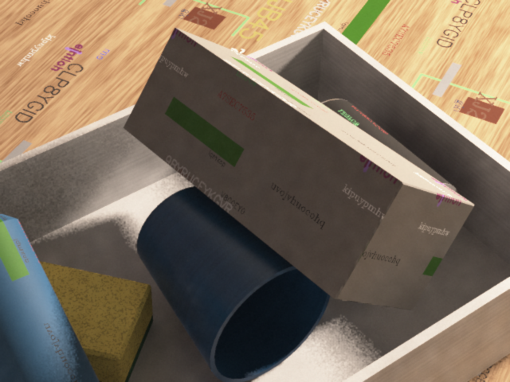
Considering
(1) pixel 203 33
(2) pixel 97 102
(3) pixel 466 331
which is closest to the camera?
(3) pixel 466 331

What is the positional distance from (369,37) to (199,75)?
0.29 metres

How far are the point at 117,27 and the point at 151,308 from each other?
1.050 ft

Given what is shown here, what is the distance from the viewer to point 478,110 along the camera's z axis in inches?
34.48

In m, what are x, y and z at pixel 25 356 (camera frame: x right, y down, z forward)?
(-0.119, 0.085, 0.586)

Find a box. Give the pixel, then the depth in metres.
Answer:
[297, 173], 0.628 metres

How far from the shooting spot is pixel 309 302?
0.69m

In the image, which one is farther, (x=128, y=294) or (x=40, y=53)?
(x=40, y=53)

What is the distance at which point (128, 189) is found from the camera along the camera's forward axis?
79.1 cm

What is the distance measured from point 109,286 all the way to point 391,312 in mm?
180

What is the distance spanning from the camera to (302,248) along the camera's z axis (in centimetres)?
61.8

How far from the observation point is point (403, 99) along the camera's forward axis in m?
0.78

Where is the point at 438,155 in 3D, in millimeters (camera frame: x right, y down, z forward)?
(125, -24, 771)

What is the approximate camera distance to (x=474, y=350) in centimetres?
66.8

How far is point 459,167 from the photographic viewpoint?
2.485 feet

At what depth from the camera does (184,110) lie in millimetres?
690

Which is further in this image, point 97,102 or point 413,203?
point 97,102
